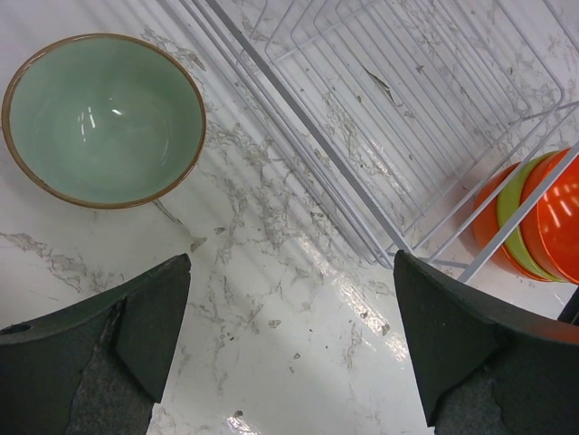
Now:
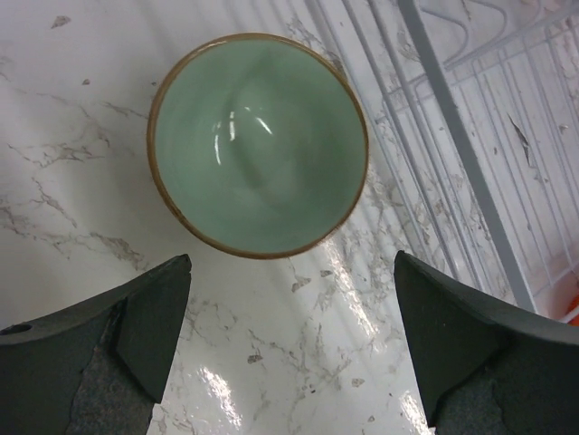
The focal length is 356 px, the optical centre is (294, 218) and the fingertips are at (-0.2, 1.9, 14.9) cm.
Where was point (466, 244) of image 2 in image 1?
[352, 182]
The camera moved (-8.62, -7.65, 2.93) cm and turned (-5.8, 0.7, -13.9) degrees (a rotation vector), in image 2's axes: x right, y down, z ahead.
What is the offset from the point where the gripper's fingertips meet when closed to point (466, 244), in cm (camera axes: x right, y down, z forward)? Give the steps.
In image 1: (352, 182)
Lens distortion: small
Without the rotation = (352, 182) rotated by (5.8, -0.7, 13.9) degrees = (360, 160)
Parallax in x = 360 − 466 = -106 px
Pixels from centre = 360 − 294 = 66 px
Depth = (focal length × move right − pixels from centre × move ahead) ÷ parallax = (356 × (-8.62) − 66 × 2.93) ÷ (-106) = (-3068.72 − 193.38) ÷ (-106) = -3262.1 ÷ (-106) = 30.8 cm
Right of the camera = (x − centre x) × depth ÷ focal length = (466 − 294) × 30.8 ÷ 356 = 14.9 cm
Down from the camera = (y − centre y) × depth ÷ focal length = (244 − 218) × 30.8 ÷ 356 = 2.2 cm
Offset = (right, down, depth) − fingertips = (14.9, 2.2, 30.8) − (-0.2, 1.9, 14.9) = (15.1, 0.3, 15.9) cm
Would closing now pinch that exact spot? no
